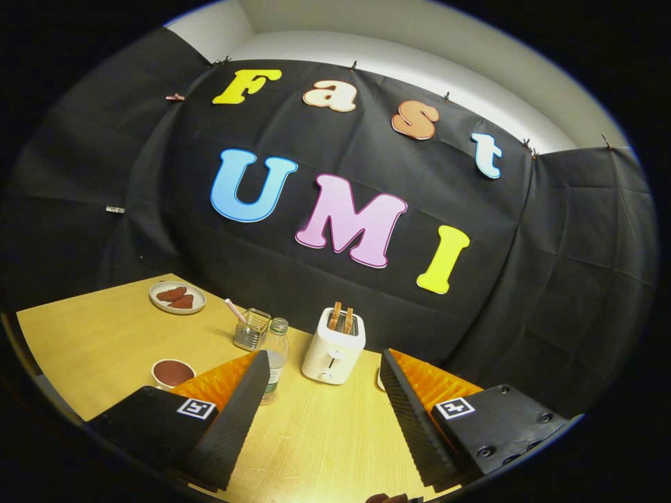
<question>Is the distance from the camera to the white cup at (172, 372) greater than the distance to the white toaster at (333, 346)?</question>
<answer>no</answer>
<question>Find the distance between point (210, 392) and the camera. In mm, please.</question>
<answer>~75 mm</answer>
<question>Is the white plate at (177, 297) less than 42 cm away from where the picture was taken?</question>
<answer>no</answer>
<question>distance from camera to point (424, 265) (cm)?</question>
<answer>~82.0 cm</answer>
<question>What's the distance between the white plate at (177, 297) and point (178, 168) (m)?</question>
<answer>~0.661 m</answer>
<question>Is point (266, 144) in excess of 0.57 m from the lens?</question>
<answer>yes</answer>
